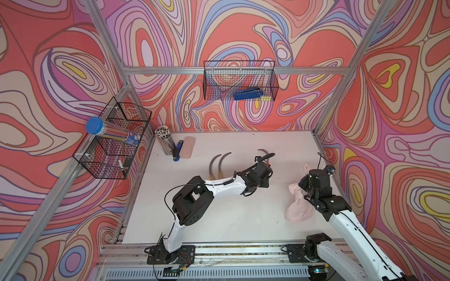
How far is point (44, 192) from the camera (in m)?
0.533
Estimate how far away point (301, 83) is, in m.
1.001
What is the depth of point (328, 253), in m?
0.590
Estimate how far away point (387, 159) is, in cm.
70.5
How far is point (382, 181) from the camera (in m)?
0.735
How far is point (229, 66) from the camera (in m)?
0.919
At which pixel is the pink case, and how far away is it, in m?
(186, 151), 1.087 m
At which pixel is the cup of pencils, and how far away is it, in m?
(163, 133), 0.966 m
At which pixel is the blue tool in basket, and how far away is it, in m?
(256, 92), 0.875 m
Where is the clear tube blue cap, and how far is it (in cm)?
(95, 125), 63.5 cm
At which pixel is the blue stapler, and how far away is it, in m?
(176, 150), 1.075 m
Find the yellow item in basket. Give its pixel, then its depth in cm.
(264, 98), 86.0 cm
